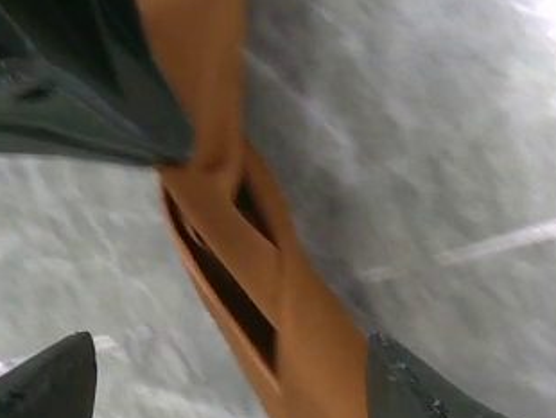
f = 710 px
which one closer to camera, the spot at (8,173) or the spot at (194,122)?
Answer: The spot at (194,122)
Can you tell how far the spot at (182,212) is from the camera?
Answer: 19.4 centimeters
What's the length of the vector from the spot at (79,99) to the spot at (357,278)?
Answer: 14.0 centimeters
